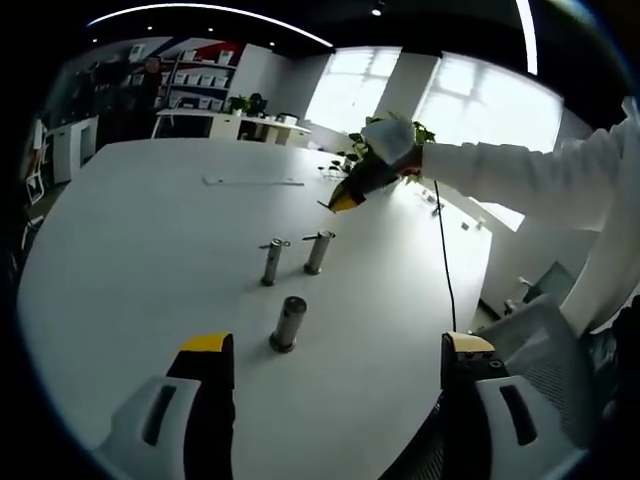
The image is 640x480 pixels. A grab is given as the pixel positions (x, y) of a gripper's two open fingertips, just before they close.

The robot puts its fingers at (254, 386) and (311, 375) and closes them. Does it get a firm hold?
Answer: No

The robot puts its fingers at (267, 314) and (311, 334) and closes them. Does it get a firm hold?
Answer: Yes

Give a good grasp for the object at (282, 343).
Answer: [[264, 303], [316, 345]]

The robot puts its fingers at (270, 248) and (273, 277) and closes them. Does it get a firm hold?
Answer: Yes

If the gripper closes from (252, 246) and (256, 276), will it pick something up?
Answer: No

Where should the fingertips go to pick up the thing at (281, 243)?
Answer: [[263, 248], [284, 277]]

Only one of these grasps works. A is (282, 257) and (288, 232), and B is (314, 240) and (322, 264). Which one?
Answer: B

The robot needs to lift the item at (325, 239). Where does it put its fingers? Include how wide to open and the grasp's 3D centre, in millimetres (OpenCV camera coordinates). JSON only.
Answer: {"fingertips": [[290, 257], [336, 248]], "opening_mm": 80, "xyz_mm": [-24, 11, 288]}

